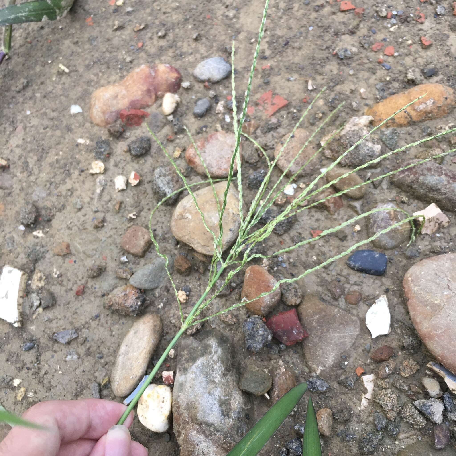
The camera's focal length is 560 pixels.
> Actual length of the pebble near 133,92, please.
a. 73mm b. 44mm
a
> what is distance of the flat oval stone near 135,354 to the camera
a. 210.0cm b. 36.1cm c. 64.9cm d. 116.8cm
b
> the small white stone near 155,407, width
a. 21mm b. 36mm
a
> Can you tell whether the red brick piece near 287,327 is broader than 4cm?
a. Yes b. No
b
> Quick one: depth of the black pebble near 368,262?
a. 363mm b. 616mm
a
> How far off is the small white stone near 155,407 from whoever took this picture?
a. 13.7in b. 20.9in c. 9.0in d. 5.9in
a
